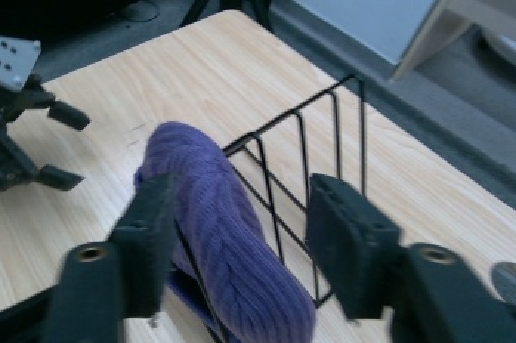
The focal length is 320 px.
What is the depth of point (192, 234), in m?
0.158
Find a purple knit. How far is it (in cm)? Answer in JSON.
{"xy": [263, 306], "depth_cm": 15.2}
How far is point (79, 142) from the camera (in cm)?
39.7
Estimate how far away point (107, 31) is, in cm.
149.2
